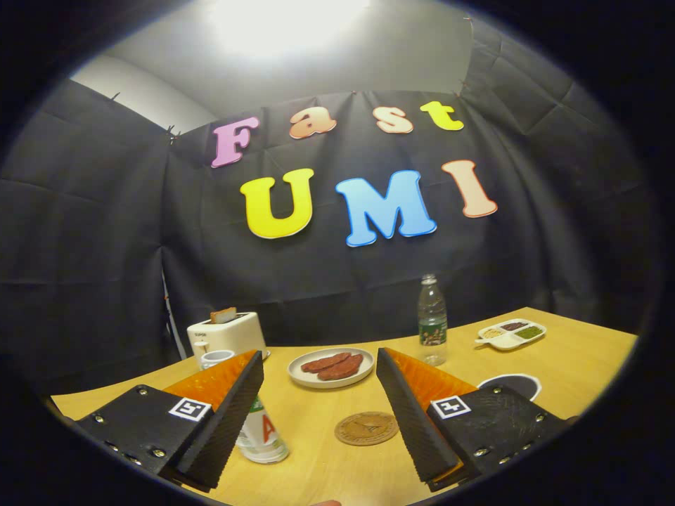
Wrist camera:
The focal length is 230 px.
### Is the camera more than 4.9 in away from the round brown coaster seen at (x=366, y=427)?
yes

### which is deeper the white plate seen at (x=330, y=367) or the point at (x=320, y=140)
the point at (x=320, y=140)

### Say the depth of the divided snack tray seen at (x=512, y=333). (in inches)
~16.3 in

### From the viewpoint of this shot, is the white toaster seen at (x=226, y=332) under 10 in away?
no

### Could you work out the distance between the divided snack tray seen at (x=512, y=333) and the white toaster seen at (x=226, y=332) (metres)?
~0.693 m

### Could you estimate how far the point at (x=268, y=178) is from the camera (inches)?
~35.9 in

